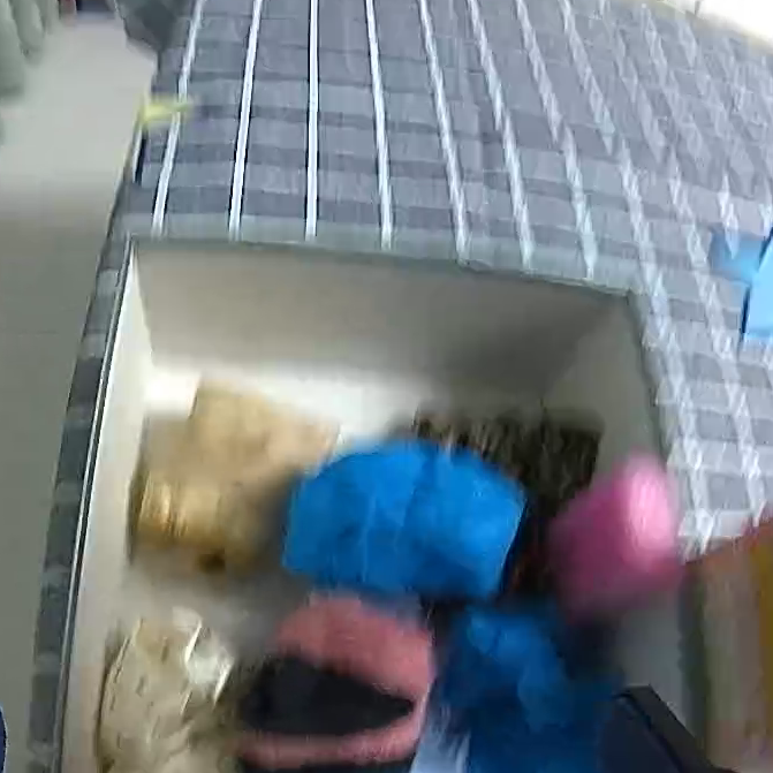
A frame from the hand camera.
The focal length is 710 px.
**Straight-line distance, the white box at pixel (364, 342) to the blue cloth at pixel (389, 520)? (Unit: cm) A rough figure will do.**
around 11cm

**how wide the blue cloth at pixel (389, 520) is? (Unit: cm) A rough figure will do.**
around 5cm

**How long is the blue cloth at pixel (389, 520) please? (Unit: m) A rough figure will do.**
around 0.08m

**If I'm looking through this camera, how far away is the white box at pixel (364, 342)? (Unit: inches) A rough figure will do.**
around 12in

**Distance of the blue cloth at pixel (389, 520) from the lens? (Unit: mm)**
around 234mm

